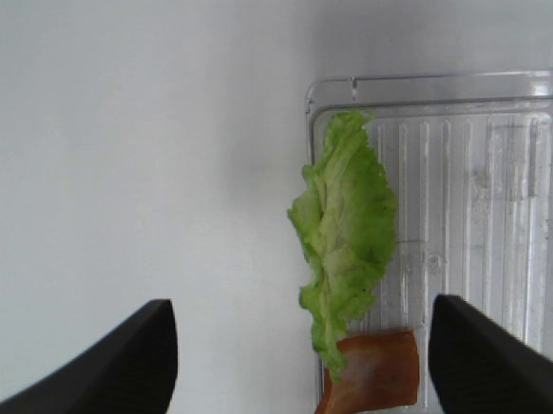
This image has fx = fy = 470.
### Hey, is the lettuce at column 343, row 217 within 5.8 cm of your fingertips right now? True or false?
False

